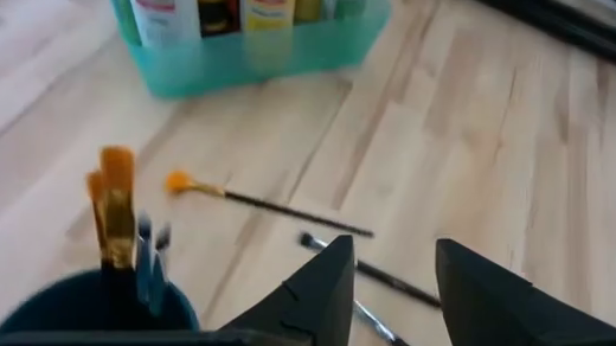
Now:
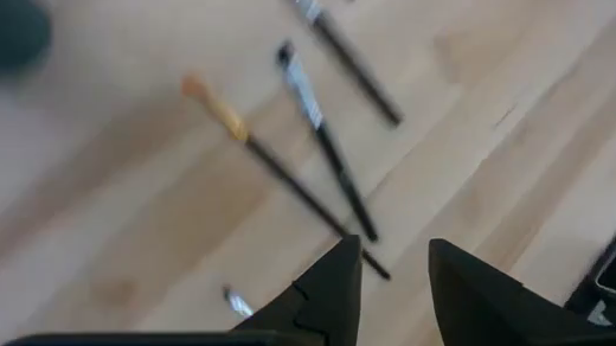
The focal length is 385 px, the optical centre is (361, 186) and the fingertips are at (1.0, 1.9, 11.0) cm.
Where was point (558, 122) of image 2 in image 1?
[548, 240]
